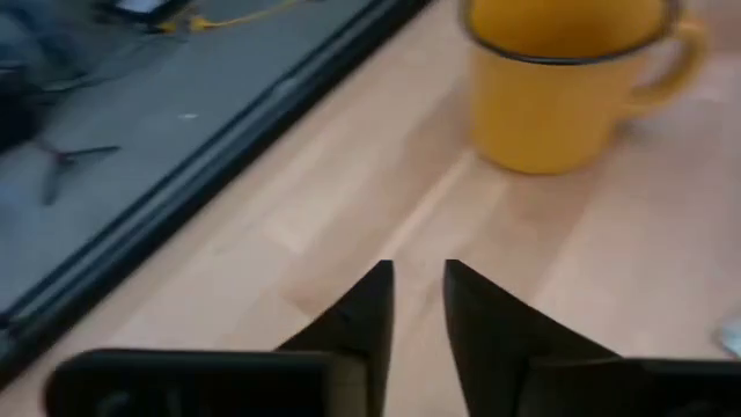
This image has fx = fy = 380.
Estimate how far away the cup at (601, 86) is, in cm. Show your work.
True size ≈ 13.7 cm
Endpoints: (472, 86), (686, 86)
Apparent size = 686 - 472 = 214 px
Distance from the camera = focal length · true size / apparent size = 380 · 13.7 / 214 = 24.3 cm
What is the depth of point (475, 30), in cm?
22.7
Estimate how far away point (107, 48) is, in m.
1.977
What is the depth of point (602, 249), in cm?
22.3
